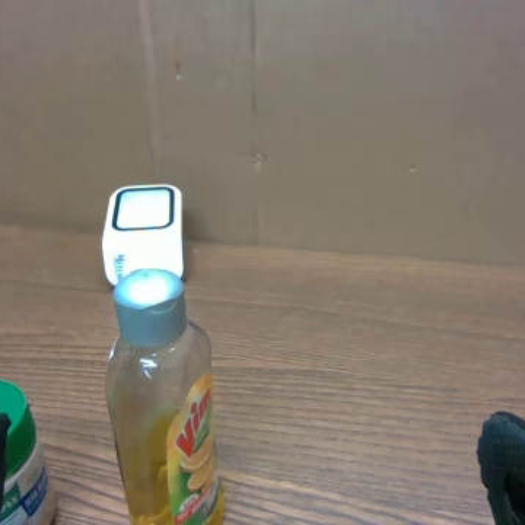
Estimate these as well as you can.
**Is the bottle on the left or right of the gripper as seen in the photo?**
Left

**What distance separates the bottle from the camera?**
Roughly 0.211 meters

